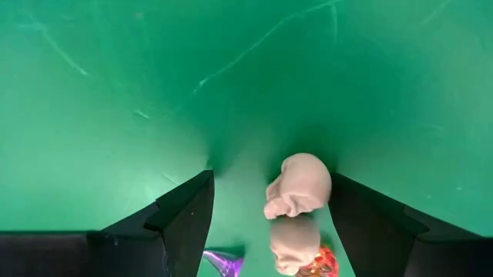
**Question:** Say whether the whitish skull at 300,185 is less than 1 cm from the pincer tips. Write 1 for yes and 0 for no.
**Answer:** 0

